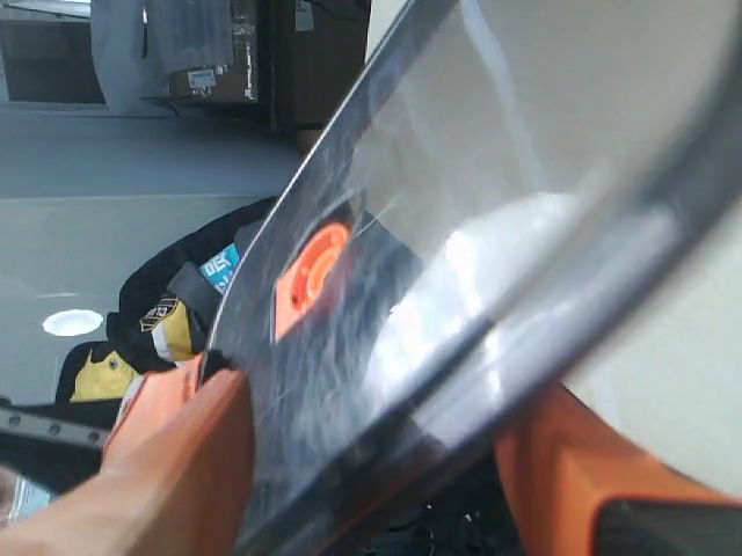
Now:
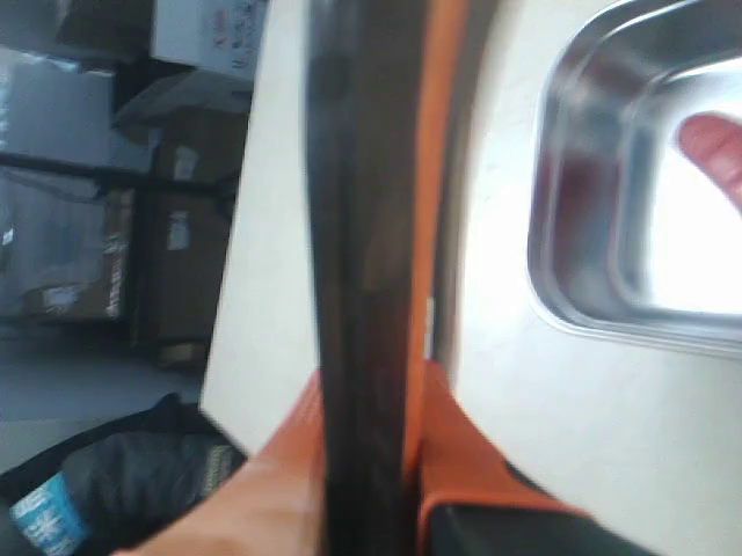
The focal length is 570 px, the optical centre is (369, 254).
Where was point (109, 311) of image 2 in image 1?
[248, 93]
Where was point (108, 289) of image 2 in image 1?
[245, 71]
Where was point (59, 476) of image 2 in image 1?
[231, 248]
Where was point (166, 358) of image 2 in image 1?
[302, 141]
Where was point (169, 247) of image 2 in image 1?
[297, 28]
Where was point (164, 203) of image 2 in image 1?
out of view
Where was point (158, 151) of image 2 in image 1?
out of view
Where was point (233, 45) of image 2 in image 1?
out of view
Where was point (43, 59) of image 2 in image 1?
out of view
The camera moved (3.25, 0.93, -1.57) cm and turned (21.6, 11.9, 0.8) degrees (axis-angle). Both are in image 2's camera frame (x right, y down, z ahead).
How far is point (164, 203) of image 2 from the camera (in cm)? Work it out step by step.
Same point in image 1: out of view, so can't triangulate
Depth by eye ≈ 169.3 cm
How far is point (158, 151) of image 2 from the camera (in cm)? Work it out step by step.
Same point in image 1: out of view, so can't triangulate
Depth by eye ≈ 186.2 cm
